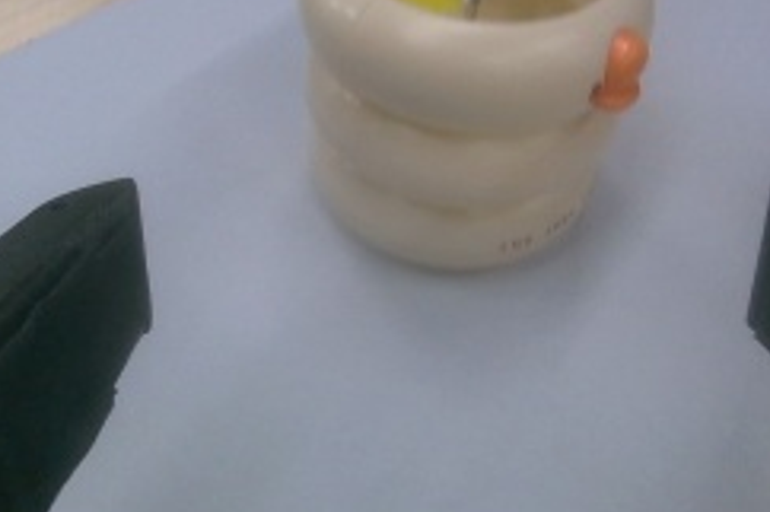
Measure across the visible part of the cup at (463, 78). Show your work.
Actual size ~ 9.3 cm
Edge pixels: (310, 91), (640, 64)
Size in pixels = sqrt((640 - 310)**2 + (91 - 64)**2) = 331 px
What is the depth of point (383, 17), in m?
0.173
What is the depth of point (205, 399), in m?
0.201
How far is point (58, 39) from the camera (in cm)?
30.9
